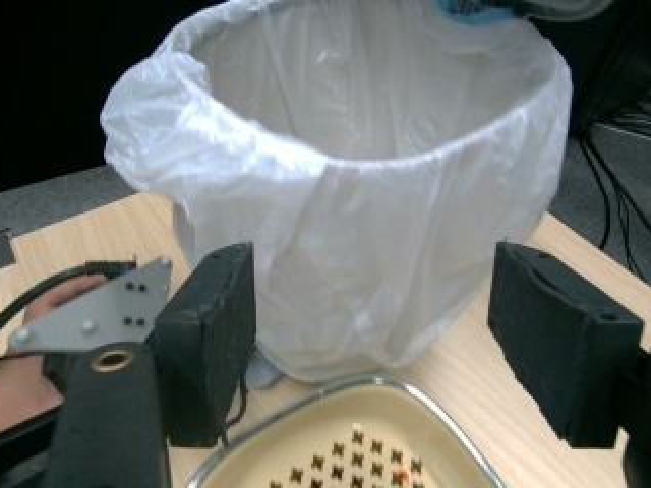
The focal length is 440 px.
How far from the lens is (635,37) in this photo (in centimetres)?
138.0

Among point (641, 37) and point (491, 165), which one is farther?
point (641, 37)

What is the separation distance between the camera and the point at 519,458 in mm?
334

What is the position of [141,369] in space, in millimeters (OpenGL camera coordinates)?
(-26, -18, -63)

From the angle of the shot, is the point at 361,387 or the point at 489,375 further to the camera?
the point at 489,375

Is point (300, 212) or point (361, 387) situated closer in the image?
point (300, 212)

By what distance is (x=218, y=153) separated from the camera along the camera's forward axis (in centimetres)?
18.9

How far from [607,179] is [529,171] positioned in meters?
1.591

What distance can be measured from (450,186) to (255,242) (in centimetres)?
9.3

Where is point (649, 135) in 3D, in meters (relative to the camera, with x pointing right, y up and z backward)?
(1.291, 0.433, -1.717)

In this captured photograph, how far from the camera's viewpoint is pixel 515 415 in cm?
35.4

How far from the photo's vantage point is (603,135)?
1698mm

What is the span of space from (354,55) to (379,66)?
0.021 metres

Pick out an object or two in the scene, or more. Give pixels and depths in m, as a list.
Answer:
- bin (363, 192): 0.186 m

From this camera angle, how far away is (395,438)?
9.42 inches

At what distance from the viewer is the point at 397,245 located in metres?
0.211

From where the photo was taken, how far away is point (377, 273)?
0.739ft

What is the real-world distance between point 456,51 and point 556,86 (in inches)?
3.47
